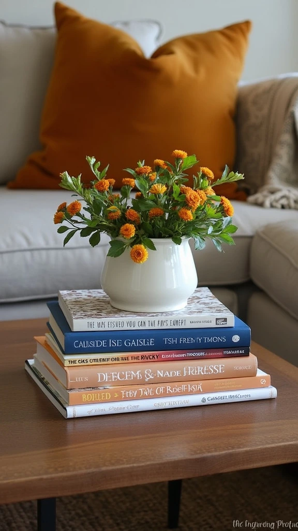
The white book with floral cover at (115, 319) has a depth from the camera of 45 inches.
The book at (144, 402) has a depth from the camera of 44 inches.
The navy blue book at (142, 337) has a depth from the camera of 44 inches.
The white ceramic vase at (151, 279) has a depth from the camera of 46 inches.
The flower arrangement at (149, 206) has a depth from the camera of 44 inches.
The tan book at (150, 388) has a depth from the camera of 44 inches.
